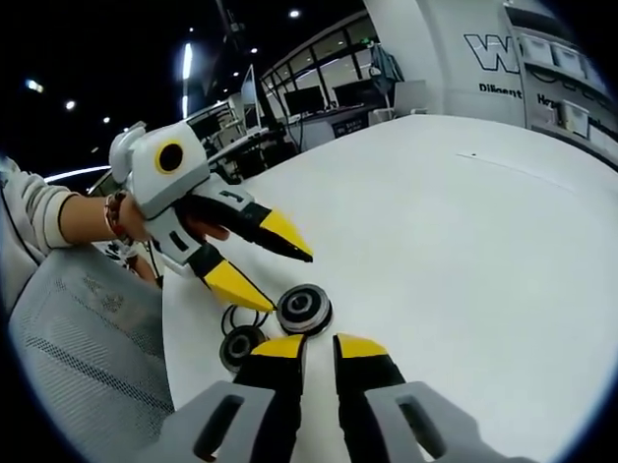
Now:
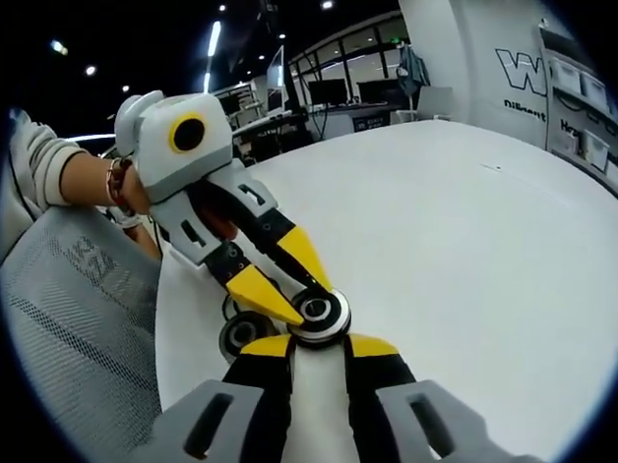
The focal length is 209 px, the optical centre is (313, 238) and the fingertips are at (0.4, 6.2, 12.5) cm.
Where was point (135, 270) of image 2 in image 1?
[139, 301]
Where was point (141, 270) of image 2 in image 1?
[145, 301]
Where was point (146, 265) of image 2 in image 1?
[148, 295]
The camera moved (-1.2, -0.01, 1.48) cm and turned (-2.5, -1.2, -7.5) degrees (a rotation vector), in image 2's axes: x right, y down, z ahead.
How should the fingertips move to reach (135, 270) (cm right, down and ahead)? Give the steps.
Same point in image 1: (139, 301)
Lens distortion: too large to triangulate
Estimated depth ≈ 20.2 cm
Right of the camera ≈ -23.8 cm
Down from the camera ≈ 4.4 cm
From the fingertips = (right, down, depth) - fingertips = (-23.8, 4.4, 20.2) - (0.4, 6.2, 12.5) = (-24.2, -1.8, 7.7) cm
Is that point where the fingertips would close? no
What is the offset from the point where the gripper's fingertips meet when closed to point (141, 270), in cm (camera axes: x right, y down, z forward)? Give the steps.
Same point in image 1: (145, 301)
Lens distortion: too large to triangulate
Estimated depth ≈ 21.2 cm
Right of the camera ≈ -23.5 cm
Down from the camera ≈ 4.5 cm
From the fingertips = (right, down, depth) - fingertips = (-23.5, 4.5, 21.2) - (0.4, 6.2, 12.5) = (-23.9, -1.7, 8.7) cm
Is that point where the fingertips would close? no
